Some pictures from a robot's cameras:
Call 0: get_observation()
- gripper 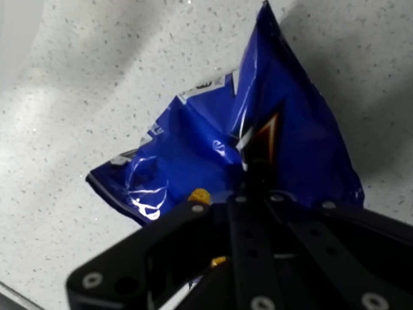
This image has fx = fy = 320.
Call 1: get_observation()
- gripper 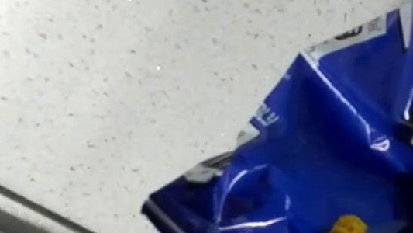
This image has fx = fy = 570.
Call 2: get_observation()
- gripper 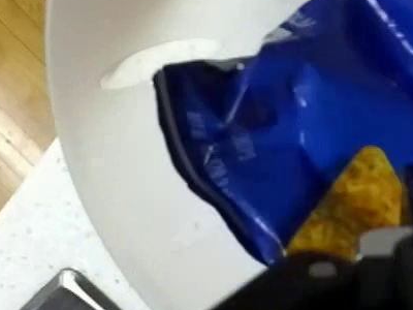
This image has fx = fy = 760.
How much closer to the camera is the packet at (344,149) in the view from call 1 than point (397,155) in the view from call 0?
56mm
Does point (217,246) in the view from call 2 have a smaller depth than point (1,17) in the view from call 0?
no
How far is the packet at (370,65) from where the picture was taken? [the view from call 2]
169mm
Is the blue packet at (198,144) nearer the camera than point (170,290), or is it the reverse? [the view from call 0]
point (170,290)
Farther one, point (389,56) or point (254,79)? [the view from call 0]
point (389,56)
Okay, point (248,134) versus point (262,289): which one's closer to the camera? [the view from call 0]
point (262,289)
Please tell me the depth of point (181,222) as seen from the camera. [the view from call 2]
254mm
